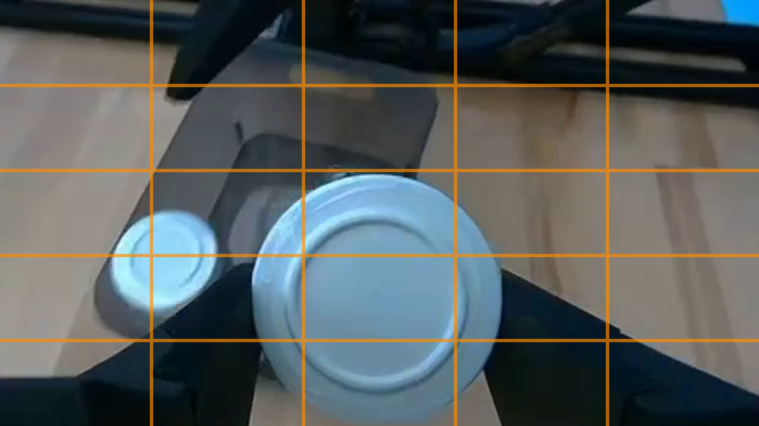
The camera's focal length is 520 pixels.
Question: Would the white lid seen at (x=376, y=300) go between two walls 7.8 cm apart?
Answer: Yes.

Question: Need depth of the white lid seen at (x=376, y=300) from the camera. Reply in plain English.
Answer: The z-distance from the camera to the white lid seen at (x=376, y=300) is 8.8 cm.

